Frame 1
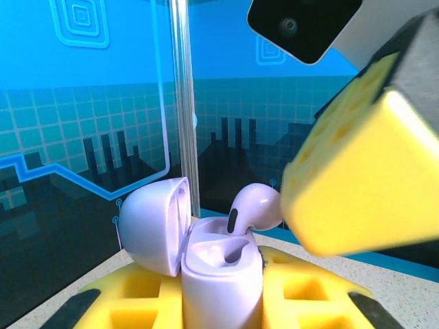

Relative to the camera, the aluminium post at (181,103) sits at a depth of 0.776 metres.
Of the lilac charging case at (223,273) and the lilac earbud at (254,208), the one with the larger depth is the lilac earbud.
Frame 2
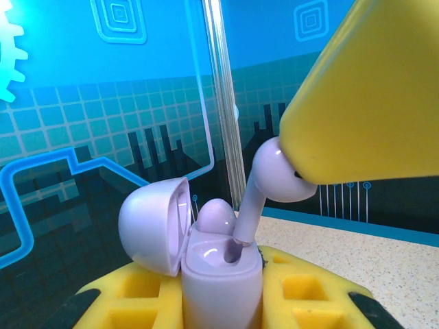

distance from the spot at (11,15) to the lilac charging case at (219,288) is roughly 0.538 metres
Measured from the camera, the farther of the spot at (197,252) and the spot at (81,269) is the spot at (81,269).
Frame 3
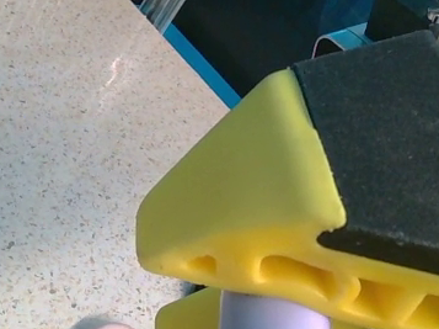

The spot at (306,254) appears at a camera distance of 0.064 metres.
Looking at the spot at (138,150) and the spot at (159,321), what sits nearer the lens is the spot at (159,321).
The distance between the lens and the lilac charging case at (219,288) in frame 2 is 0.055 metres.
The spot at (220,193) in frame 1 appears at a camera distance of 0.842 metres.
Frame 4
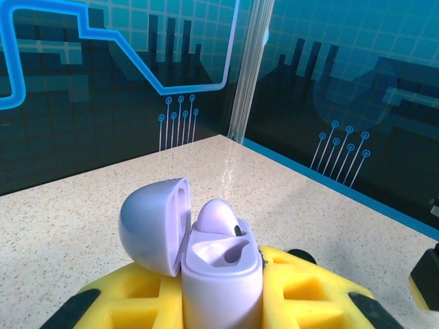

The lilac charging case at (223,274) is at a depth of 0.057 metres.
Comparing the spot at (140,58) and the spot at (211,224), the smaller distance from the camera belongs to the spot at (211,224).
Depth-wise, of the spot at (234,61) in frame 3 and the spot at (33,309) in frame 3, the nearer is the spot at (33,309) in frame 3.
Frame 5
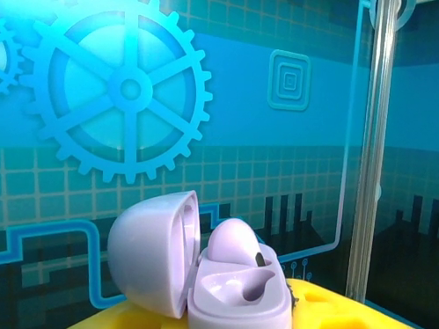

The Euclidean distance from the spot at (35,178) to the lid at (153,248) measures 0.484 metres.
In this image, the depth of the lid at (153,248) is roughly 0.059 metres.
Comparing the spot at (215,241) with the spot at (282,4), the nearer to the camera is the spot at (215,241).
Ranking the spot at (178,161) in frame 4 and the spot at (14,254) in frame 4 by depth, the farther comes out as the spot at (178,161) in frame 4.
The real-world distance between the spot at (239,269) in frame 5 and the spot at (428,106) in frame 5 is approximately 0.824 metres.
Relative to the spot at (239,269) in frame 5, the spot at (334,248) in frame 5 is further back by 0.775 metres.
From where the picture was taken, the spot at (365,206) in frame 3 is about 0.061 metres away.
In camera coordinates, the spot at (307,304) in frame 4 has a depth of 0.056 metres.
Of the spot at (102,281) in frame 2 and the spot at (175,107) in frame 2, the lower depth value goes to the spot at (102,281) in frame 2.
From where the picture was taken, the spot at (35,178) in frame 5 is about 0.479 metres away.
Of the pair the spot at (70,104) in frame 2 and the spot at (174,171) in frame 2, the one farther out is the spot at (174,171) in frame 2.
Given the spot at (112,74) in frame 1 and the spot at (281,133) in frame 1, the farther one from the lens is the spot at (281,133) in frame 1.
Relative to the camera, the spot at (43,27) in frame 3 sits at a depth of 0.552 metres.
